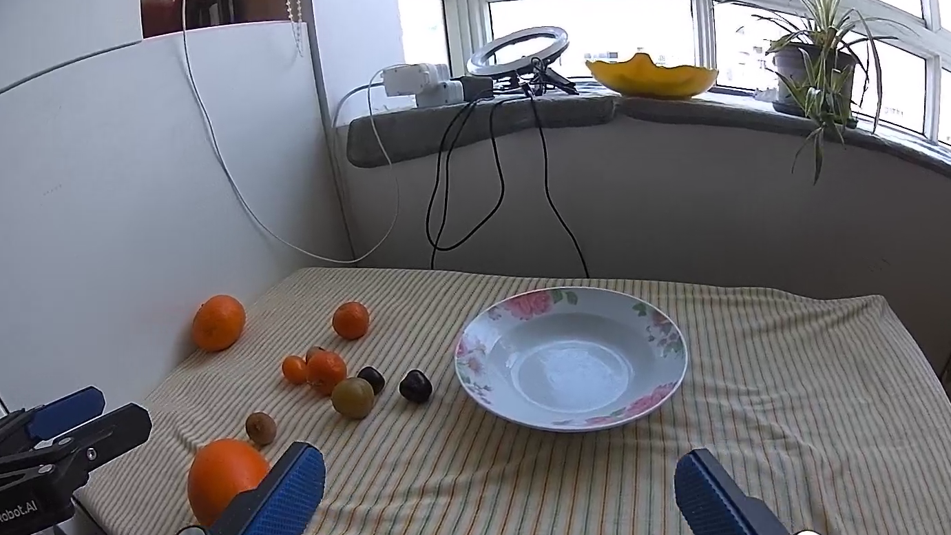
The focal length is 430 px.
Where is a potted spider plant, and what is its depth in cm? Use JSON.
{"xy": [801, 63], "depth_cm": 34.1}
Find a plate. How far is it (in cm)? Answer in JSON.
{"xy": [576, 358], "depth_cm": 34.6}
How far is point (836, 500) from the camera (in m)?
0.190
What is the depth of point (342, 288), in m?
0.515
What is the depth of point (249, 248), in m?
0.512
